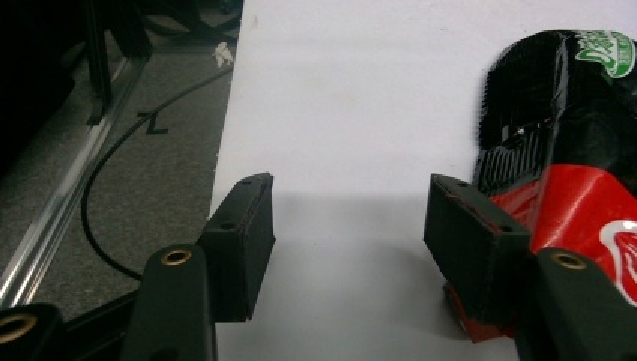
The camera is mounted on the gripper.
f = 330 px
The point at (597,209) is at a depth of 84 millimeters.
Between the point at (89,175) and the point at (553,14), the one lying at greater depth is the point at (89,175).
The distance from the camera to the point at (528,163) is 108 millimeters.
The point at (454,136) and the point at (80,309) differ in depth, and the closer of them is the point at (454,136).
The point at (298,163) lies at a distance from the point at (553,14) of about 186 millimeters.
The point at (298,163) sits 138 millimeters from the camera.
